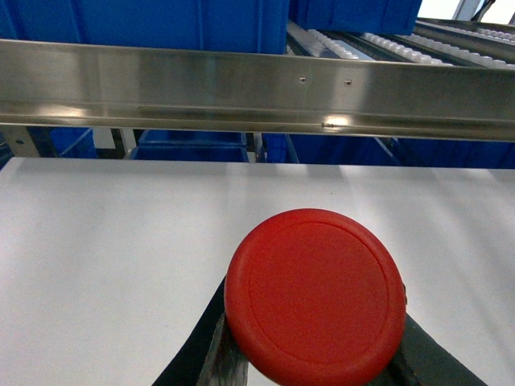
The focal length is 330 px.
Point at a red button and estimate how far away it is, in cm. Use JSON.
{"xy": [315, 294], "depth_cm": 6.6}
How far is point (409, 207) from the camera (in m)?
0.469
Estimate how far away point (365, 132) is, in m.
0.417
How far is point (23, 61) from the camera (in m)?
0.343
